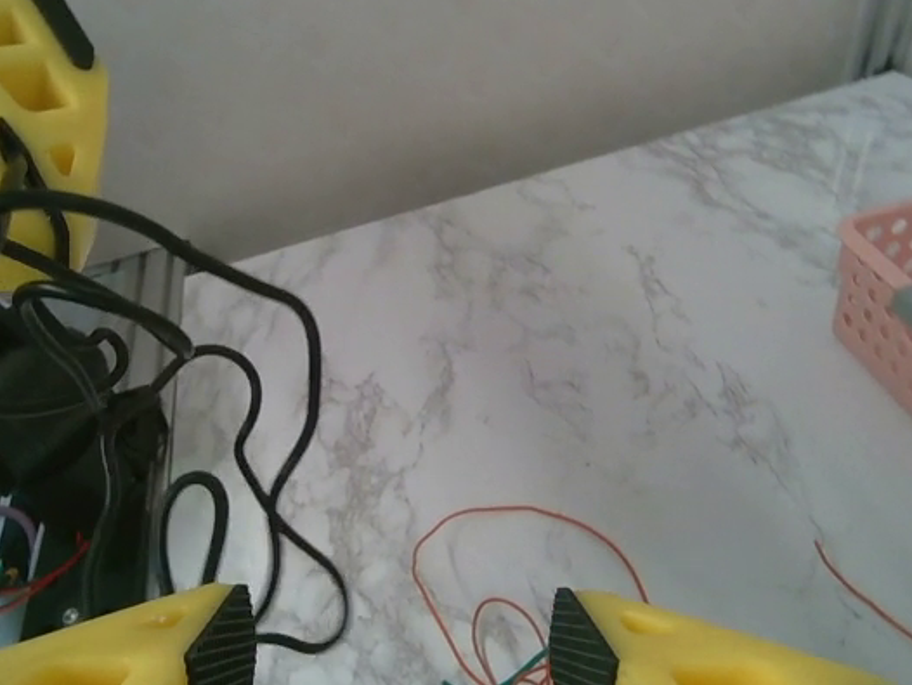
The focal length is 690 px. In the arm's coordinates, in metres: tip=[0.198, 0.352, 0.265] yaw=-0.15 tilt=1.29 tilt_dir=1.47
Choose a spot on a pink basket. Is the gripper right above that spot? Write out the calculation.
Pink basket: pixel (890, 238)
Going straight down, the gripper lands: below the picture
Offset right in the picture ≈ 0.255 m
Offset up in the picture ≈ 0.295 m
Picture right, in the arm's axes = (cos(yaw), sin(yaw)) = (cos(-0.15), sin(-0.15)) = (0.989, -0.149)
Picture up, in the arm's axes = (-sin(yaw), cos(yaw)) = (0.149, 0.989)
Move = offset right × picture right + offset up × picture up = 0.255 × (0.989, -0.149) + 0.295 × (0.149, 0.989) = (0.296, 0.254) m
Goal = tip + move = (0.198, 0.352) + (0.296, 0.254) = (0.494, 0.606) m
Distance to move = √(0.296² + 0.254²) = 0.390 m
Lined up (within 0.02 m)? 0.390 ≥ 0.02, so no
